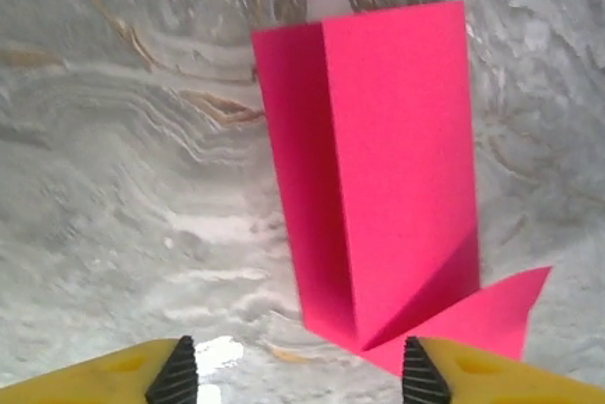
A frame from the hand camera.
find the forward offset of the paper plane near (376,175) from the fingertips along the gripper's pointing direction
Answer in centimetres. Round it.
8
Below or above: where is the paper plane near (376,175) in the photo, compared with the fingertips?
above
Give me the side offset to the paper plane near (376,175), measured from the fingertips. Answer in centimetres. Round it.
2 right
